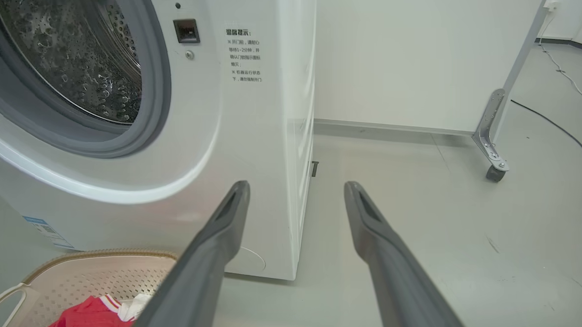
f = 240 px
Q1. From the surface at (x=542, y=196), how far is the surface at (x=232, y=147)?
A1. 34.8 in

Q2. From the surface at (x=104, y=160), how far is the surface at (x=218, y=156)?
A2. 7.8 in

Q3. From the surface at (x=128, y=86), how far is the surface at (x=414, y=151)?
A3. 34.7 in

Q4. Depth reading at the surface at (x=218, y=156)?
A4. 11.3 in

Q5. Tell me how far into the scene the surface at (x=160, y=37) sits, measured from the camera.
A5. 9.0 in

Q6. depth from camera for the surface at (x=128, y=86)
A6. 22.4 in

